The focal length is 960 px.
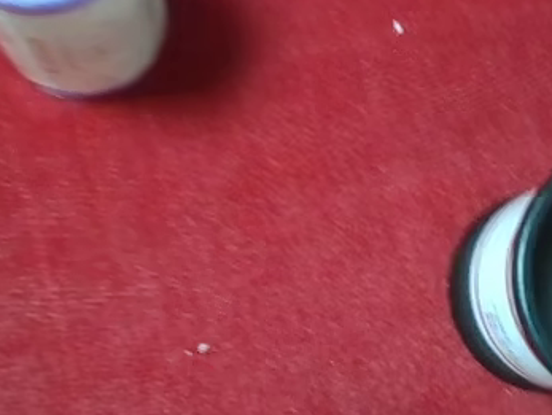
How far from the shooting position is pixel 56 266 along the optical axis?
0.383 m

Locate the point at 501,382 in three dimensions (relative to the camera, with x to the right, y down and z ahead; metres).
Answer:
(0.092, 0.071, 0.393)

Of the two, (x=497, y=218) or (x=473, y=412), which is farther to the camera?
(x=473, y=412)

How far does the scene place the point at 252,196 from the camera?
39.4 centimetres

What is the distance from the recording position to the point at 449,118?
0.405 m

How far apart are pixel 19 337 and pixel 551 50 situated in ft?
0.820

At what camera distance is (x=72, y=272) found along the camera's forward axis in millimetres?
383

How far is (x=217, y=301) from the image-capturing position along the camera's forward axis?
1.270 feet

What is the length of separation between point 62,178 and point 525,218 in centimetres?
18.5

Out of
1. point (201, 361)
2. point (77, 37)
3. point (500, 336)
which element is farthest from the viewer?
point (201, 361)

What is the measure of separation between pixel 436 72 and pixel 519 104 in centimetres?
3.8

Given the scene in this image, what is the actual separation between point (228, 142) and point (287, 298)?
6.8 cm

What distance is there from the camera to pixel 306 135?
39.9 cm

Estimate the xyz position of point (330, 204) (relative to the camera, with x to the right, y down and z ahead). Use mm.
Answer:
(22, -1, 396)

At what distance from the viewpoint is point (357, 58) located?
40.5 cm

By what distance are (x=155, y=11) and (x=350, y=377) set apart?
0.162 m

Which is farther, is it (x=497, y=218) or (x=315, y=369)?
(x=315, y=369)

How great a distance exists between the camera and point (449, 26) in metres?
0.411

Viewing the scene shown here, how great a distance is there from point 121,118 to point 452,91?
0.455 feet

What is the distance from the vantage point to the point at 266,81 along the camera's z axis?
15.78 inches

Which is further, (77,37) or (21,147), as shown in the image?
(21,147)

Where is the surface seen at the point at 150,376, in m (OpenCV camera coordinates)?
(-0.049, 0.066, 0.381)

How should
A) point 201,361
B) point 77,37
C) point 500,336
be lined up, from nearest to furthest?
point 77,37 → point 500,336 → point 201,361
